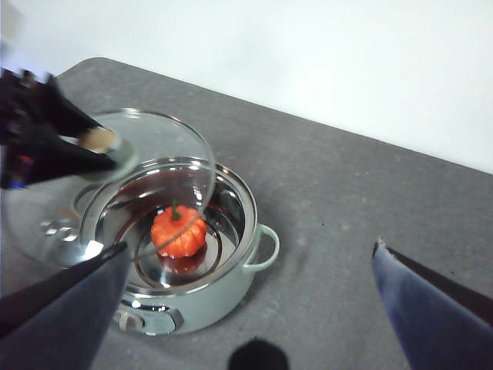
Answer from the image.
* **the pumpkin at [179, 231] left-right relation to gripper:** left
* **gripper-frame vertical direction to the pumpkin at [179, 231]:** down
